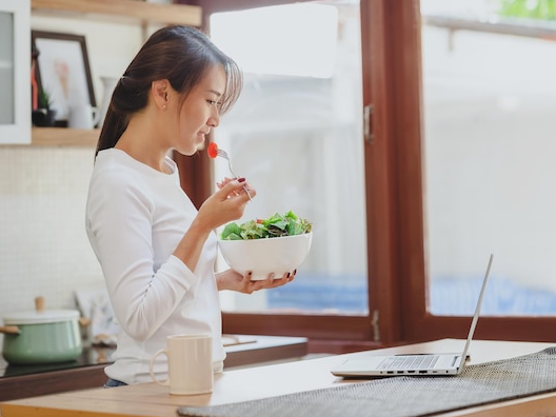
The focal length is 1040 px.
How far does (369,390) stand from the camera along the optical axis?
68.1 inches

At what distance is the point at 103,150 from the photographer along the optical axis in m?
2.25

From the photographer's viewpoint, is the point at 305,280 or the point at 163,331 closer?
the point at 163,331

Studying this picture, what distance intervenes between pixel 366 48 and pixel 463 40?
0.33 m

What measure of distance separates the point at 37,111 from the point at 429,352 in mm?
1629

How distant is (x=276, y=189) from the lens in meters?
3.83

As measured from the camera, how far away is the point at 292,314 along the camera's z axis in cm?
374

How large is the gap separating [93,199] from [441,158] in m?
1.81

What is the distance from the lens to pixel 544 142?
3.45 m

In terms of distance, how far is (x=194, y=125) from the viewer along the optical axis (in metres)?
2.21

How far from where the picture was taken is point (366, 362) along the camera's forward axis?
2.04 meters

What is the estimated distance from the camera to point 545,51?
354 cm

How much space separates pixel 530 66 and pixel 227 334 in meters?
1.43

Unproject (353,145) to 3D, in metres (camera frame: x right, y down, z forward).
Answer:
(0.26, -0.22, 3.65)

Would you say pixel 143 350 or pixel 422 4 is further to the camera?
pixel 422 4

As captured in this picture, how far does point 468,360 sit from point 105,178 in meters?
0.83

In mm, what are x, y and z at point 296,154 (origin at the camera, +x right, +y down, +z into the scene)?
(67, -199, 3803)

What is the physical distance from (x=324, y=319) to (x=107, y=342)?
30.7 inches

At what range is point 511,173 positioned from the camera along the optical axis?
11.5 ft

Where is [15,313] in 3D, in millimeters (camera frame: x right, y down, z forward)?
(-824, 329, 3249)

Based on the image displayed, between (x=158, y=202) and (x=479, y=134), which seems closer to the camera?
(x=158, y=202)
